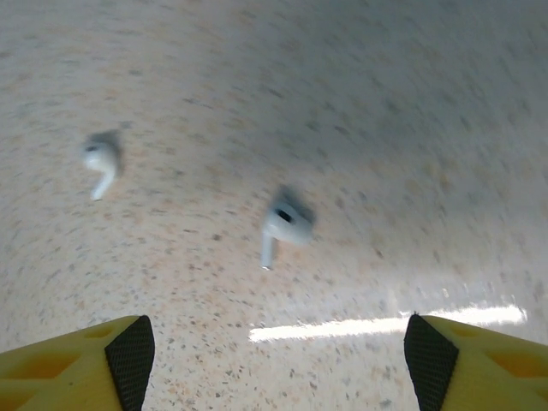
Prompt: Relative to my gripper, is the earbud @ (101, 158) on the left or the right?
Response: Hmm, left.

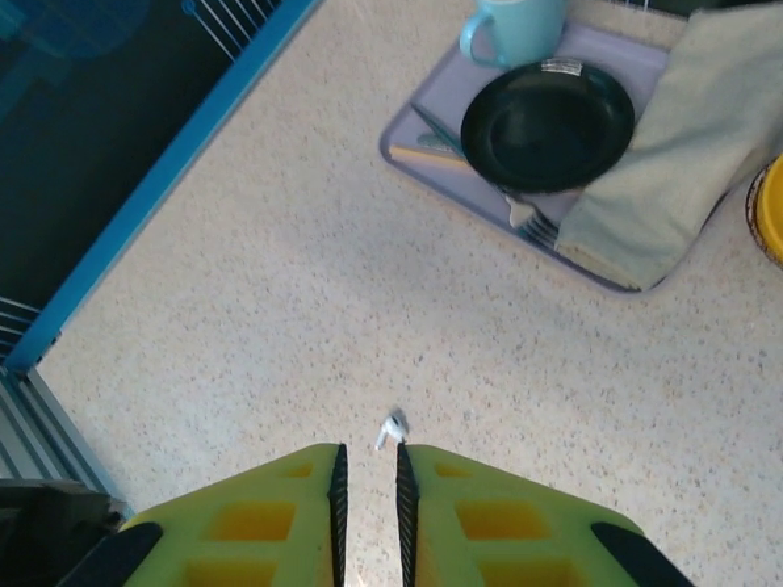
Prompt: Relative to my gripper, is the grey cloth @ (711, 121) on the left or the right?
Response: Hmm, right.

